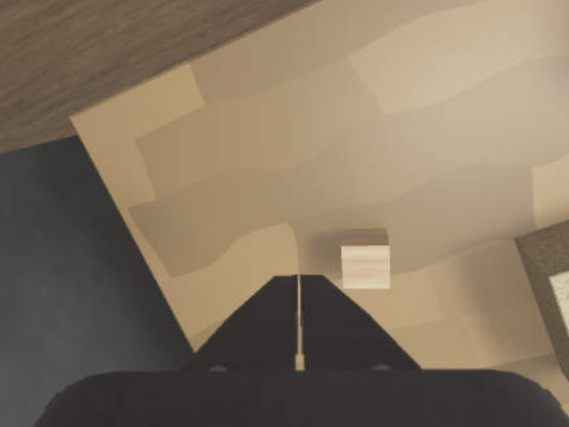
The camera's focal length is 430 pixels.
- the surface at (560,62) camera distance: 227 millimeters.
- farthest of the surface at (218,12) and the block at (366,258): The surface at (218,12).
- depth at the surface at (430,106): 246 millimeters.
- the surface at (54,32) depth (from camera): 1047 millimeters.
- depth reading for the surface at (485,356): 292 millimeters.
